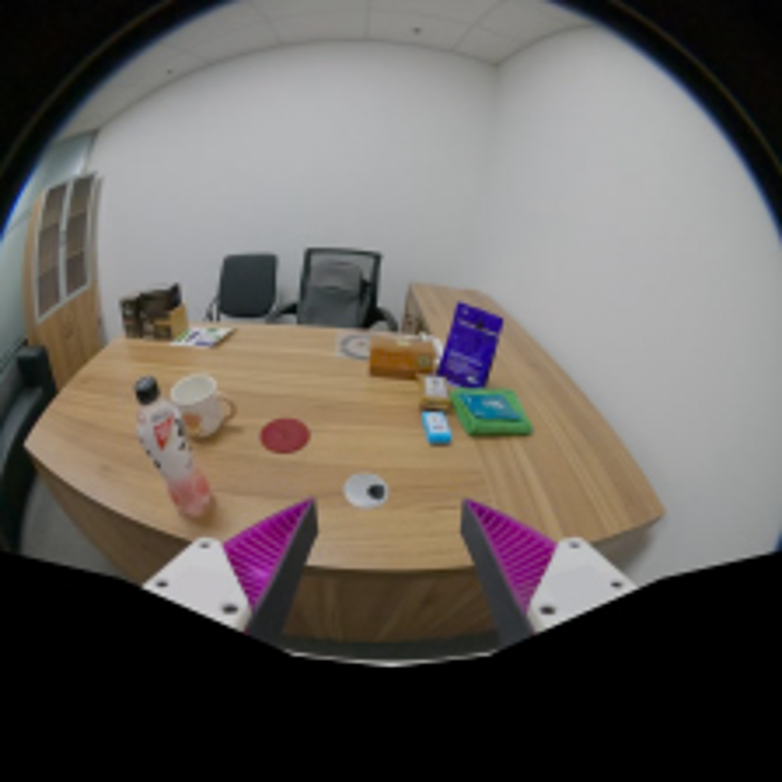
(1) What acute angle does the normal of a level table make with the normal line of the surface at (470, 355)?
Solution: About 77°
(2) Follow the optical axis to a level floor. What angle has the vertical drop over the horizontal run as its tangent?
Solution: About 33°
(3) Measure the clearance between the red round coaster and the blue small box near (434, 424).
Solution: About 21 cm
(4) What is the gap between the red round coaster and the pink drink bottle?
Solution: About 14 cm
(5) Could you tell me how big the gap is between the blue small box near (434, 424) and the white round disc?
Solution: About 13 cm
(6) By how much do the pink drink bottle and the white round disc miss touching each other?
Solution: About 19 cm
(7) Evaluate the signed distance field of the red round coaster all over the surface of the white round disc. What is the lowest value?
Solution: About 11 cm
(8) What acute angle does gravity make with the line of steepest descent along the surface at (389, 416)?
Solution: About 90°
